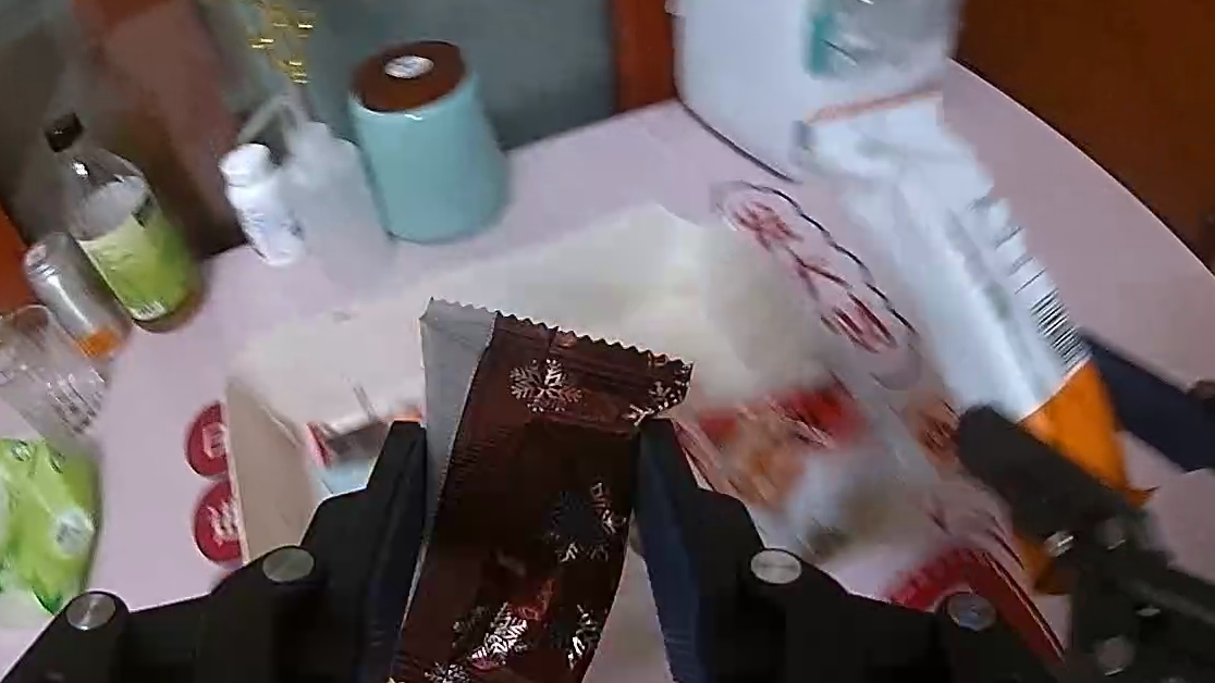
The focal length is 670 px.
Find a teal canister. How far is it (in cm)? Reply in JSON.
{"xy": [418, 121], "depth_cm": 46.0}
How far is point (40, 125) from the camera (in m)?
0.451
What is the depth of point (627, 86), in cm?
64.5
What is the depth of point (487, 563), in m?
0.106
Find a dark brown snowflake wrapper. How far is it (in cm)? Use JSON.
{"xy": [527, 548], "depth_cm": 10.6}
